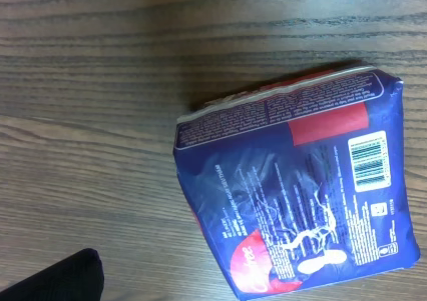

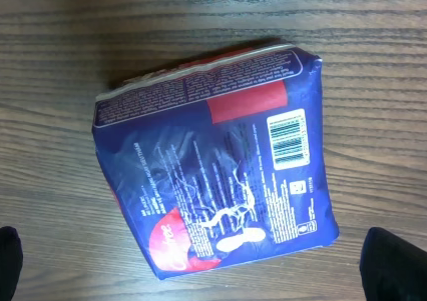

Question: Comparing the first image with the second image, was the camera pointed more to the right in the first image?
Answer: no

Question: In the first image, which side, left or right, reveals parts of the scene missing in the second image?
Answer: left

